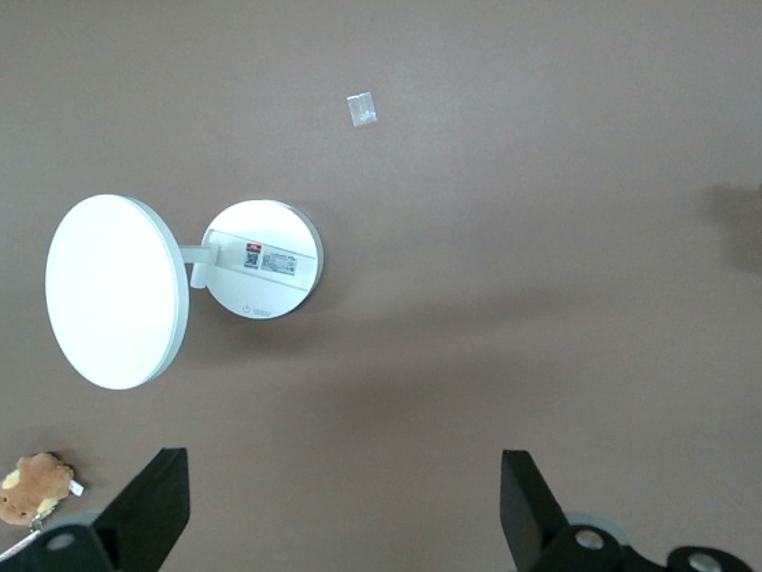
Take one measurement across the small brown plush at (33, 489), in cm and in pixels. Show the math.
True span ≈ 6.0 cm
Edge pixels: (15, 469), (52, 511)
Apparent span = √((52 - 15)² + (511 - 469)²) = 56 px
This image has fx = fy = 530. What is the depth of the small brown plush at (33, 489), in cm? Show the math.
Distance = focal length · true span / apparent span = 530 · 6.0 / 56 = 56.8 cm
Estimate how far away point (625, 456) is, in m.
0.56
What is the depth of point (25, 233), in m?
0.56
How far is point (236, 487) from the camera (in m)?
0.58
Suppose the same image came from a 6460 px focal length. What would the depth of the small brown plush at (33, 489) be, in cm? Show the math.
Distance = focal length · true span / apparent span = 6460 · 6.0 / 56 = 692.1 cm
